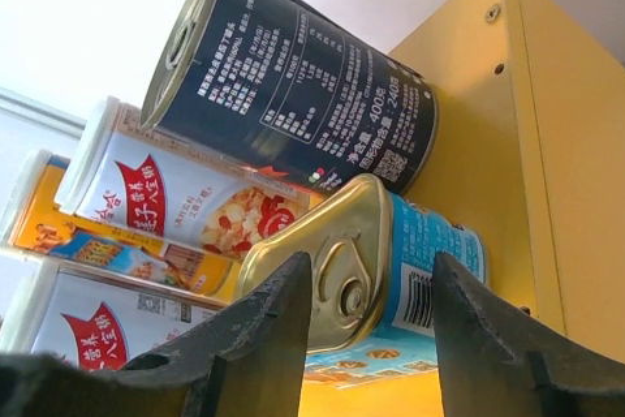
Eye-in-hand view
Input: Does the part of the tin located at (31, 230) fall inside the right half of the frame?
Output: no
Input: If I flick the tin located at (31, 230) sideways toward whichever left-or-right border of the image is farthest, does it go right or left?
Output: right
